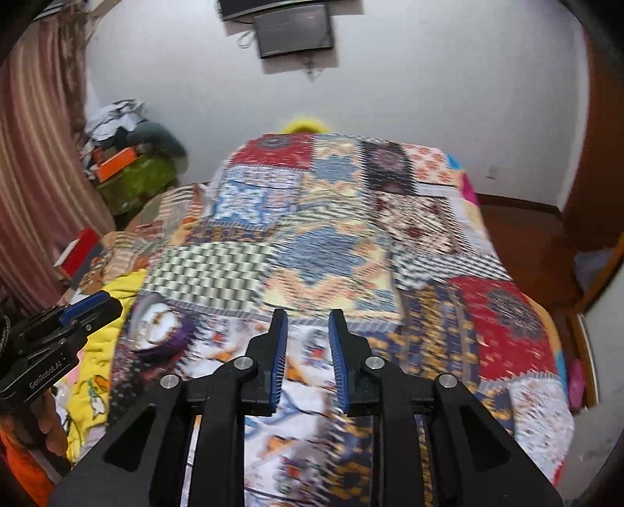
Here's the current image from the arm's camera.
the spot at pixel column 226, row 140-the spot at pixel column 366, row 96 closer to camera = spot at pixel column 366, row 96
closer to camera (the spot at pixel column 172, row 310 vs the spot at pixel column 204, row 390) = spot at pixel column 204, row 390
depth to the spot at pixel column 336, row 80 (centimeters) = 103.9
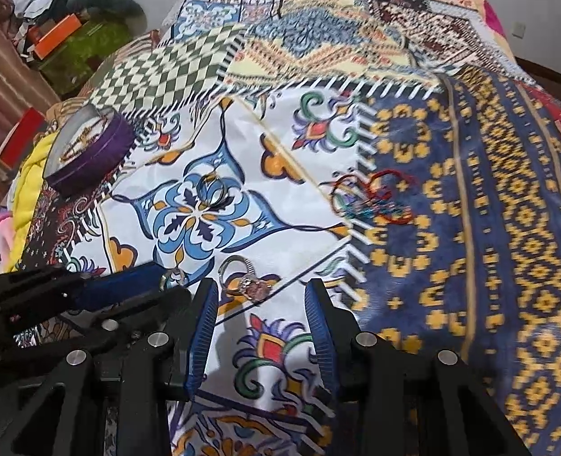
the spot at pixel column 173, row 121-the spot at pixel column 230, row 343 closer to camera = spot at pixel column 230, row 343
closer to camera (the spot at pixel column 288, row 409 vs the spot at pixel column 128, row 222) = spot at pixel column 288, row 409
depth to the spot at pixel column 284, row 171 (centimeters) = 17.6
